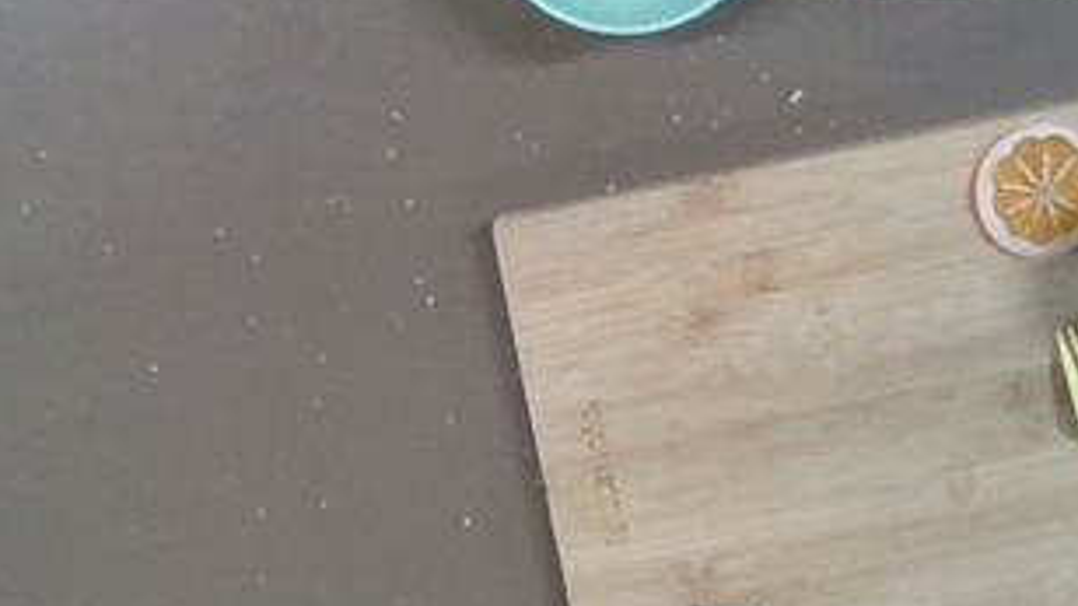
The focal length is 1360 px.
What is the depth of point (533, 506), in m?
0.621
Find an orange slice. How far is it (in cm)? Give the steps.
Position in the image: (1037, 180)
Opposite edges: (1041, 124), (1041, 257)
Size in pixels = 257 − 124 = 133 px
Real size ≈ 5.7 cm
Distance = focal length × real size ÷ size in pixels = 1360 × 5.7 ÷ 133 = 58.3 cm
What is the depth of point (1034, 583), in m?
0.599
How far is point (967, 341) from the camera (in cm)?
58.7
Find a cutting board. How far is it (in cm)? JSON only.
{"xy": [806, 425], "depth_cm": 59.5}
